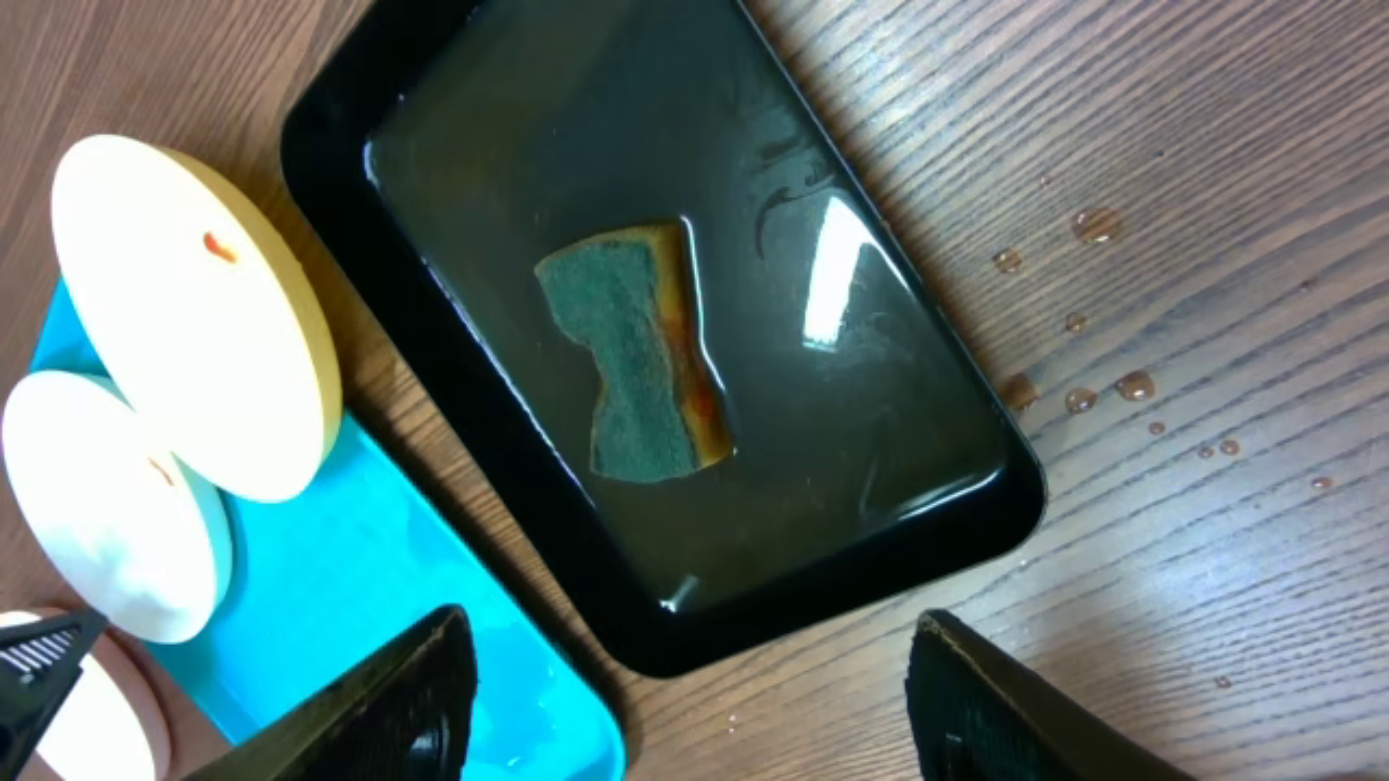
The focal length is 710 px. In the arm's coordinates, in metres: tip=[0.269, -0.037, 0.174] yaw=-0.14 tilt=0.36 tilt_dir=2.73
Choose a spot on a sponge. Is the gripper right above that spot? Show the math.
Sponge: pixel (615, 280)
Where the gripper would land: (858, 331)
Error right in the picture ≈ -0.085 m
Error up in the picture ≈ 0.016 m
Picture right, in the arm's axes = (cos(yaw), sin(yaw)) = (cos(-0.14), sin(-0.14)) = (0.990, -0.140)
Picture up, in the arm's axes = (-sin(yaw), cos(yaw)) = (0.140, 0.990)
Move = error right × picture right + error up × picture up = -0.085 × (0.990, -0.140) + 0.016 × (0.140, 0.990) = (-0.082, 0.028) m
Goal = tip + move = (0.269, -0.037) + (-0.082, 0.028) = (0.187, -0.009) m
Length of the move = √((-0.082)² + 0.028²) = 0.087 m
Lined up (within 0.02 m)? 0.087 ≥ 0.02, so no
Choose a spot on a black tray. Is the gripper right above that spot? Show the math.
Black tray: pixel (513, 126)
Where the gripper would land: (858, 331)
Error right in the picture ≈ -0.140 m
Error up in the picture ≈ 0.070 m
Picture right, in the arm's axes = (cos(yaw), sin(yaw)) = (cos(-0.14), sin(-0.14)) = (0.990, -0.140)
Picture up, in the arm's axes = (-sin(yaw), cos(yaw)) = (0.140, 0.990)
Move = error right × picture right + error up × picture up = -0.140 × (0.990, -0.140) + 0.070 × (0.140, 0.990) = (-0.129, 0.089) m
Goal = tip + move = (0.269, -0.037) + (-0.129, 0.089) = (0.140, 0.052) m
Length of the move = √((-0.129)² + 0.089²) = 0.157 m
Lined up (within 0.02 m)? 0.157 ≥ 0.02, so no
